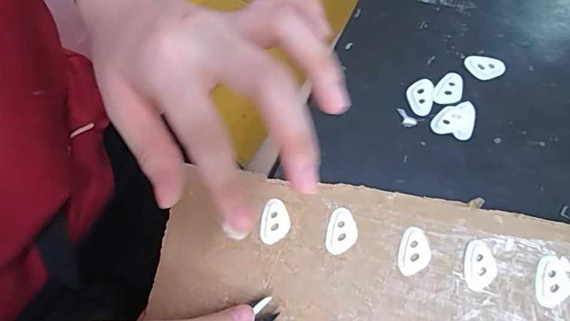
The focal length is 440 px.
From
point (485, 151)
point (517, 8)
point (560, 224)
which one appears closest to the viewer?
point (560, 224)

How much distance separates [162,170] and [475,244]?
169mm

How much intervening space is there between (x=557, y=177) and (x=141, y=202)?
0.333m

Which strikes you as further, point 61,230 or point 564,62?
point 61,230

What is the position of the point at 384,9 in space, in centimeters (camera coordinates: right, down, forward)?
(7.1, -10.8, 31.3)

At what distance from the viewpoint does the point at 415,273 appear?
242mm

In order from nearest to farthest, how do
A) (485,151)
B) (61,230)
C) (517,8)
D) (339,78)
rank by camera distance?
(339,78) → (485,151) → (517,8) → (61,230)

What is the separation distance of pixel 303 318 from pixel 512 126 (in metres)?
0.180

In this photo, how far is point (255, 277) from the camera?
255 millimetres

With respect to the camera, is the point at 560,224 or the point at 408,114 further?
the point at 408,114

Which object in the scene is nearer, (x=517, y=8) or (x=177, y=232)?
(x=177, y=232)

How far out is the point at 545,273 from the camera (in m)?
0.231

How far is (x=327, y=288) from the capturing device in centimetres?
24.8

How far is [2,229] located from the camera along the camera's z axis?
282 millimetres

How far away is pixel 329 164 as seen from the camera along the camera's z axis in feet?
0.900

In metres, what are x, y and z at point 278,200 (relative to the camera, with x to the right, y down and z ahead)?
(-0.004, 0.024, 0.262)

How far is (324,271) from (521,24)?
0.727 feet

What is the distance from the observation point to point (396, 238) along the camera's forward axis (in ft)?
0.812

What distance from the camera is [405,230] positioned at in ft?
0.815

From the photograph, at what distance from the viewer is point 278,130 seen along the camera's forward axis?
17.1 centimetres

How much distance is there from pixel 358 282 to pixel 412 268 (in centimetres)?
3.0

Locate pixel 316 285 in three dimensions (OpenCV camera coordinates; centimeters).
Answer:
(1.8, 7.1, 24.9)

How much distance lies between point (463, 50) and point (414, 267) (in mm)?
155
